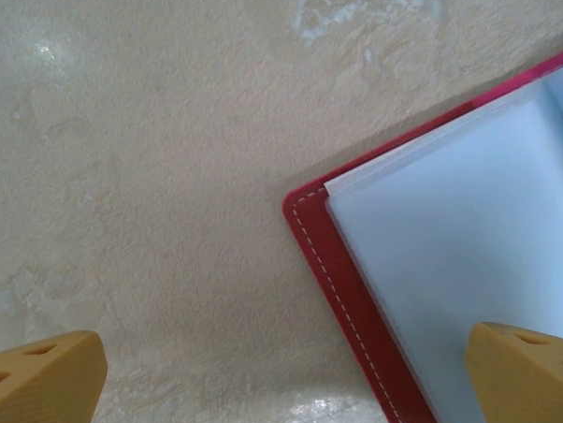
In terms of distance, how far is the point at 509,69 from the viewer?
0.098 m

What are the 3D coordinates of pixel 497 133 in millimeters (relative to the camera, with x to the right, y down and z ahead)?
(58, -21, 98)

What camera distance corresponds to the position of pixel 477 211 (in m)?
0.100

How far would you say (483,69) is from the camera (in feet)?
0.324

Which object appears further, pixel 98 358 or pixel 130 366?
pixel 130 366

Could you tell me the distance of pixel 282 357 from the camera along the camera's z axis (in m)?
0.109

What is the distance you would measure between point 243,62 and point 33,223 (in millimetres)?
85

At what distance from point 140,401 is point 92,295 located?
1.47 inches

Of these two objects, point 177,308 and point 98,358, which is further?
point 177,308

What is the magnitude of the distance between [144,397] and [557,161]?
0.139 meters

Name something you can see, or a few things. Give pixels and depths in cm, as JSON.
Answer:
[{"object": "table", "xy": [151, 175], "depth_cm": 11.1}, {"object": "wallet", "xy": [469, 269], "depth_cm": 10.1}]

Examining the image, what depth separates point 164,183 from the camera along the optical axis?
111mm

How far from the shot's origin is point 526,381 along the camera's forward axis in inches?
2.85

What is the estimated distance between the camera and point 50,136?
115 millimetres

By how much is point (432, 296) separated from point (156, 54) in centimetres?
10.8

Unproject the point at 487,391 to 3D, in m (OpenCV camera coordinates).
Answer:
(0.049, 0.042, 0.086)

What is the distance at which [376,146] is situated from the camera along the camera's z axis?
0.103 m
